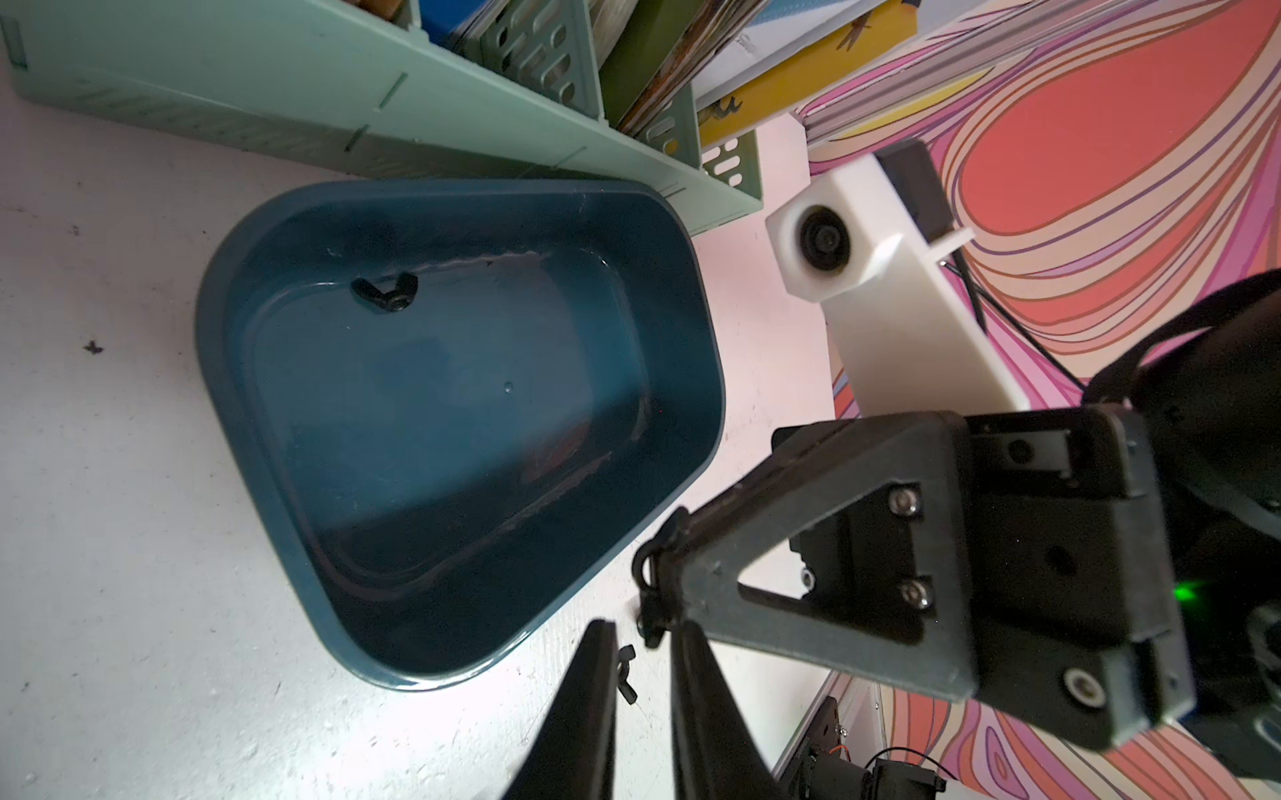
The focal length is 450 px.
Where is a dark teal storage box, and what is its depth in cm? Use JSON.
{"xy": [464, 440], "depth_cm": 22.5}
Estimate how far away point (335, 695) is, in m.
0.181
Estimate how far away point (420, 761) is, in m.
0.203
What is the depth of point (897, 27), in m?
0.226
